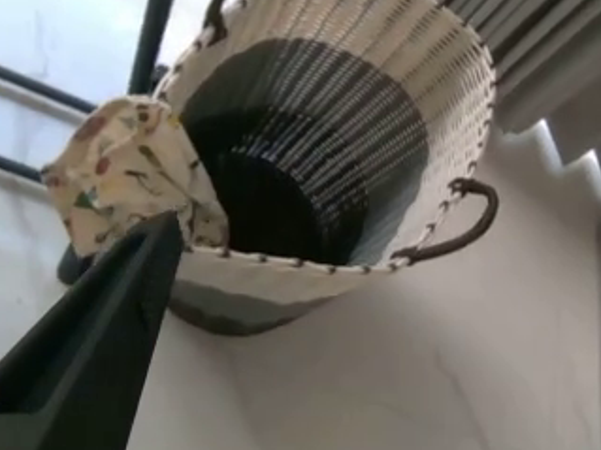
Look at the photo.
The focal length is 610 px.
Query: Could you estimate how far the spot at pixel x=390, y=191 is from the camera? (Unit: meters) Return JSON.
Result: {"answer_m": 0.950}
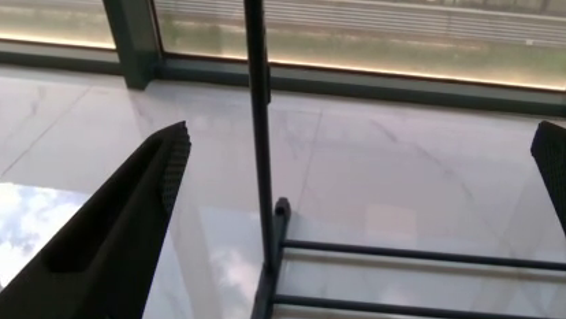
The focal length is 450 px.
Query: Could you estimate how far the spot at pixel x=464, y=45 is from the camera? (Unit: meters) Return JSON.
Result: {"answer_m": 1.405}
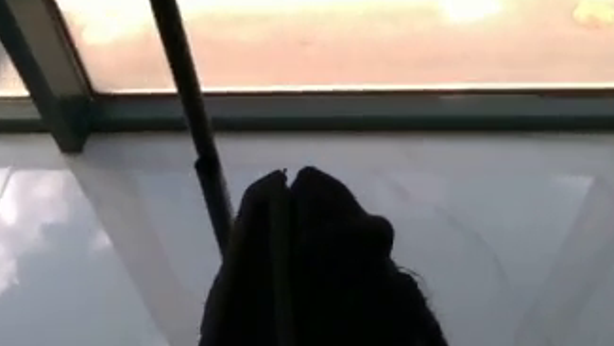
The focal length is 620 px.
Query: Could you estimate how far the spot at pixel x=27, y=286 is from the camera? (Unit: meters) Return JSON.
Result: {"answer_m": 1.374}
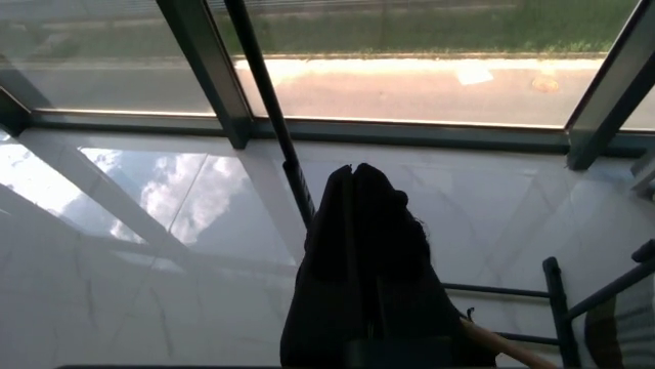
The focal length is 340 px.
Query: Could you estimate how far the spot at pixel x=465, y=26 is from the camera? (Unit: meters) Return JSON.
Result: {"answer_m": 1.123}
